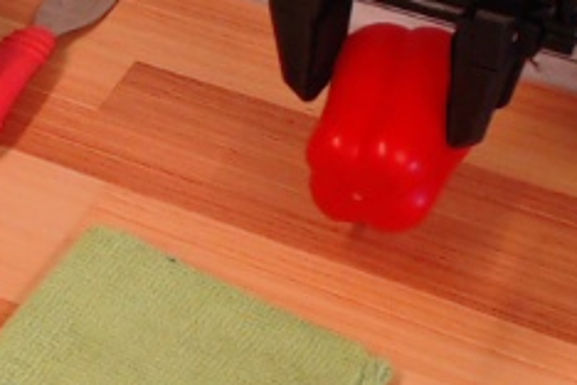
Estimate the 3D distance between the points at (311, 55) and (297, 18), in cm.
1.4
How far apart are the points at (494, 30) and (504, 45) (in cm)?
0.5
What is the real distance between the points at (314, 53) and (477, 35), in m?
0.056
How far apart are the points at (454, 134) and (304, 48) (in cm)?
5.1
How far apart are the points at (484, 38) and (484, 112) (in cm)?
2.6
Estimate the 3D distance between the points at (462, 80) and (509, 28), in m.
0.024
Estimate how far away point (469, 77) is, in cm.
41.6
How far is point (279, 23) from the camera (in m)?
0.441
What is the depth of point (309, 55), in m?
0.444
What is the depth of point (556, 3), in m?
0.400
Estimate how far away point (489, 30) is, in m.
0.402
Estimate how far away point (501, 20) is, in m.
0.399
